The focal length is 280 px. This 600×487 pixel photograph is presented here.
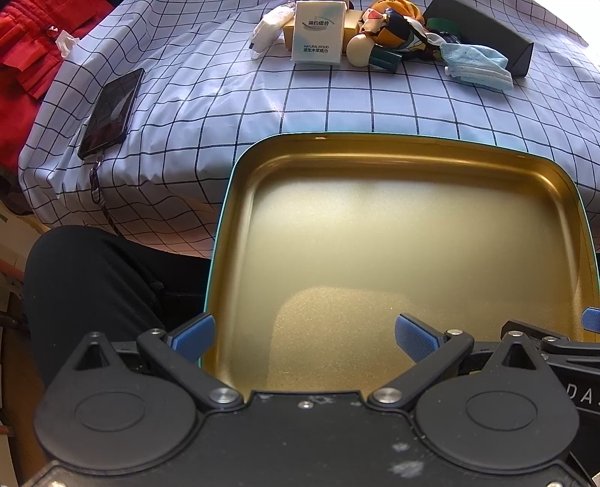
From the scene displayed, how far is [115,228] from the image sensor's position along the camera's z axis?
30.4 centimetres

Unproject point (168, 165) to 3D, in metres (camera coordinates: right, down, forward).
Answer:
(-0.143, -0.085, 0.254)

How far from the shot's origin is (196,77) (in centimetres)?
28.9

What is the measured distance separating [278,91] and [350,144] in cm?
10.9

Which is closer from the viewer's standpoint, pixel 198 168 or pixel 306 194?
pixel 306 194

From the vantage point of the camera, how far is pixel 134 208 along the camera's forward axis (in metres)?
0.300

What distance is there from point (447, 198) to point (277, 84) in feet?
0.669

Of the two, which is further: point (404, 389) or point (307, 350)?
point (307, 350)

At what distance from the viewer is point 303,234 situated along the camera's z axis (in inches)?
8.29

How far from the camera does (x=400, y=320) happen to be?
13.0 cm

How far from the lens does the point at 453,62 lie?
0.225 metres

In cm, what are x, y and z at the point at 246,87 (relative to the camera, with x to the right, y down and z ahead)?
(-6.5, -17.3, 26.1)

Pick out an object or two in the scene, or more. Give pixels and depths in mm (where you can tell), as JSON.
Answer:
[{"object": "white tissue pack", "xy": [319, 32], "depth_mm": 228}, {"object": "black case", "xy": [487, 29]}, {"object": "blue face mask", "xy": [476, 65], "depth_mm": 214}, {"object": "cream ball", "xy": [357, 51], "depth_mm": 238}, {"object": "gold tray", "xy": [375, 149], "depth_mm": 215}, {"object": "dark green cylinder", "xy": [386, 60], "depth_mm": 240}]

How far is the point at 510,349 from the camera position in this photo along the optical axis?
0.072 metres

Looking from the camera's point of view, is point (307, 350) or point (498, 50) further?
point (498, 50)

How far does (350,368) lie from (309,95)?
24.4 cm

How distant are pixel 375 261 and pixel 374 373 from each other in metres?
0.080

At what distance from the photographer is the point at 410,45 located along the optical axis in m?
0.233
